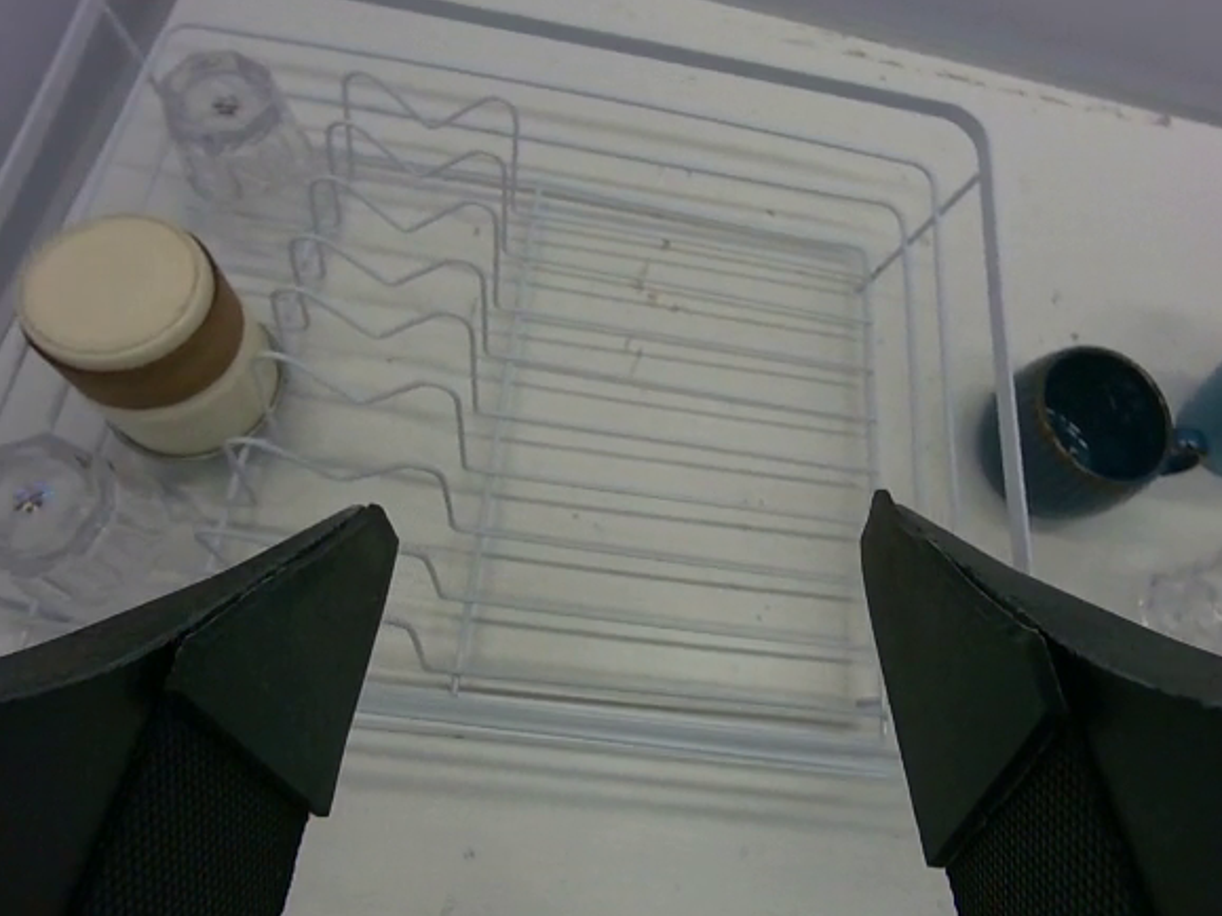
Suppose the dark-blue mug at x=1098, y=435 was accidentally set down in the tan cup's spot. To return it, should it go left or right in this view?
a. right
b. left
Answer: a.
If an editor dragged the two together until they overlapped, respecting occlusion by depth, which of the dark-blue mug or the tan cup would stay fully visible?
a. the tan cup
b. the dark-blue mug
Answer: a.
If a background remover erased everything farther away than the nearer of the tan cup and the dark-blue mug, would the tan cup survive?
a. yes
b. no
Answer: a.
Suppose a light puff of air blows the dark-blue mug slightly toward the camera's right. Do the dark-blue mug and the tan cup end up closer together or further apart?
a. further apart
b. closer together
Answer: a.
